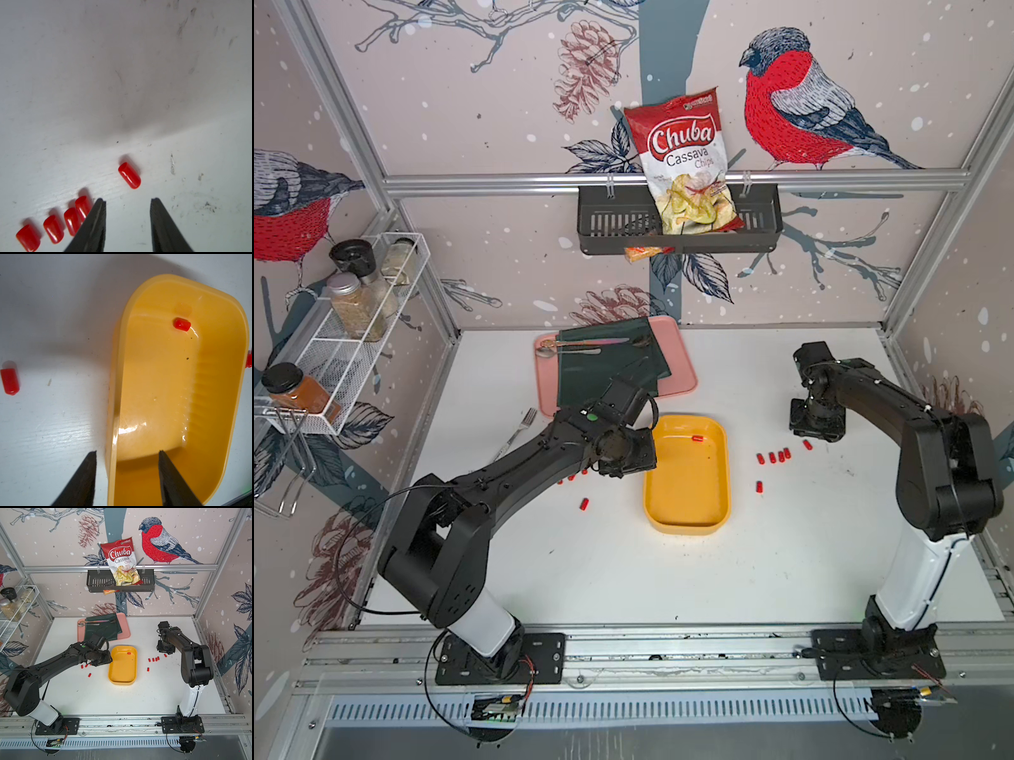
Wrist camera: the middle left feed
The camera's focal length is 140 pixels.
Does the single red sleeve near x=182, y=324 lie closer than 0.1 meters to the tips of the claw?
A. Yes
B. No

B. No

